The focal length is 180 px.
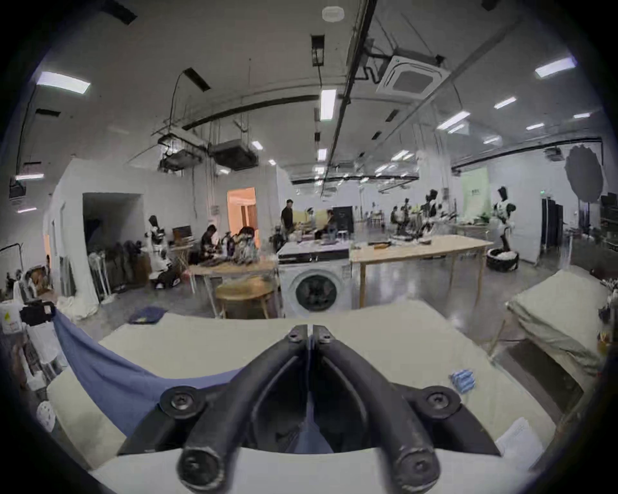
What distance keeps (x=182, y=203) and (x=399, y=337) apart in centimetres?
668.9

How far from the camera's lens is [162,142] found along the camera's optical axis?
11.423 ft

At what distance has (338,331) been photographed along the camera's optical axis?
2.725 ft

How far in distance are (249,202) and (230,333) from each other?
6.042 metres

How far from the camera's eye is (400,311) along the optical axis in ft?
2.964

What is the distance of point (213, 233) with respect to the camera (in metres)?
3.796

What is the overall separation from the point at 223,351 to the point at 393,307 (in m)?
0.944

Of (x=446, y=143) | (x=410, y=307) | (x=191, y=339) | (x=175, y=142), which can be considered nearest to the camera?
(x=191, y=339)

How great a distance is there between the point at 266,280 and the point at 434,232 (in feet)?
13.347

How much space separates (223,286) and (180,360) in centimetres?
146.9

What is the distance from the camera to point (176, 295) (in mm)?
2845

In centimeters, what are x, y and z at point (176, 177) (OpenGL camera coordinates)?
(-444.2, 235.7, -480.4)

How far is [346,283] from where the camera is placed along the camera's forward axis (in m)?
1.485

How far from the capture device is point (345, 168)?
791.1 centimetres

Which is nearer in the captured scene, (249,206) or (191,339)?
(191,339)

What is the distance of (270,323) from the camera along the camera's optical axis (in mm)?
969

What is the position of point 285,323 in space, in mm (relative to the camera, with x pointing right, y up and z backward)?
(-131, -425, -953)

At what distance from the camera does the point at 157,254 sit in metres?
3.007

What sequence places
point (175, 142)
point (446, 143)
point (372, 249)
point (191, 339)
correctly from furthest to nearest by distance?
point (446, 143)
point (175, 142)
point (372, 249)
point (191, 339)

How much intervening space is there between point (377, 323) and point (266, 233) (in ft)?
19.274

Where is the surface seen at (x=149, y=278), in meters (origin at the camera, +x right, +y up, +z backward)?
(-3.392, -0.665, -2.896)

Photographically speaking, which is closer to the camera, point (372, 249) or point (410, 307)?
point (410, 307)

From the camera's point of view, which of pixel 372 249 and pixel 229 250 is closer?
pixel 372 249
